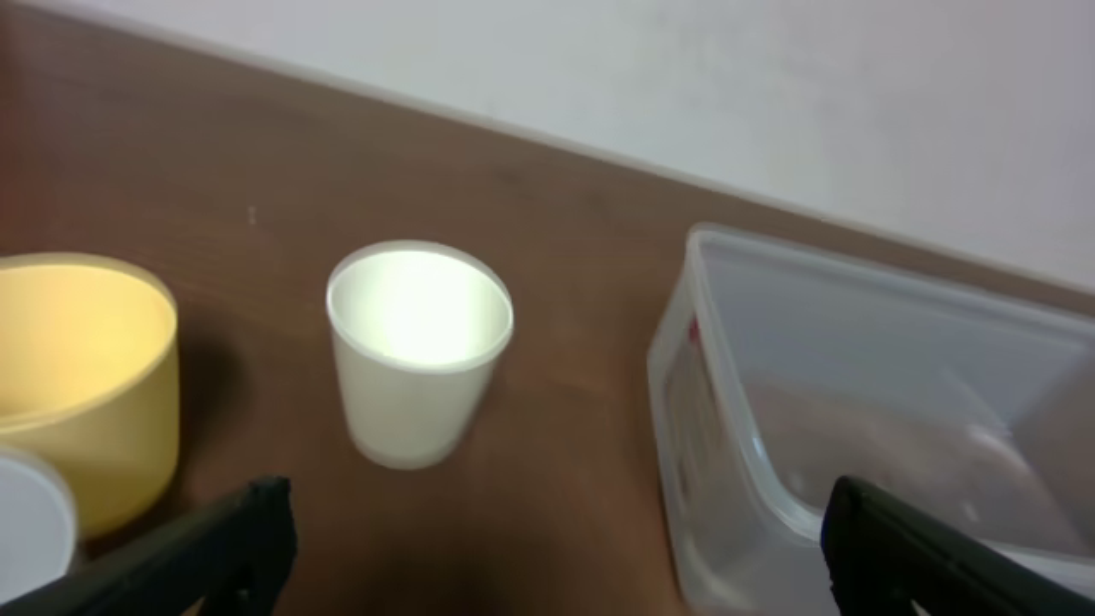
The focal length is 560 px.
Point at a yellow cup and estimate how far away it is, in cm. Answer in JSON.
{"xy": [89, 356], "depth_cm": 22.3}
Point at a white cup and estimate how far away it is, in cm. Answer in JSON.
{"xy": [420, 307], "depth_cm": 27.3}
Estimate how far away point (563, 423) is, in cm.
31.3
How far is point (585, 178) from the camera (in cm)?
54.6
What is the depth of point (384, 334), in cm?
27.4
